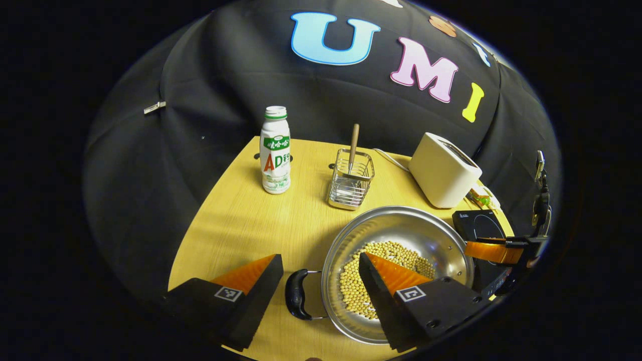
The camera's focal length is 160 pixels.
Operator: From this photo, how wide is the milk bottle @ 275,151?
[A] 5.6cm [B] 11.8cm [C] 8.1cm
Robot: A
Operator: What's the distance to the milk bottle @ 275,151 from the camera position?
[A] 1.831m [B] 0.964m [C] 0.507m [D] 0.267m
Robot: D
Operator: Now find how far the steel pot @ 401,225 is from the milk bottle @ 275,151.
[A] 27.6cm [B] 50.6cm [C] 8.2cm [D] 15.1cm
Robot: A
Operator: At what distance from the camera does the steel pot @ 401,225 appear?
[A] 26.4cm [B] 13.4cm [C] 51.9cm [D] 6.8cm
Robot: A
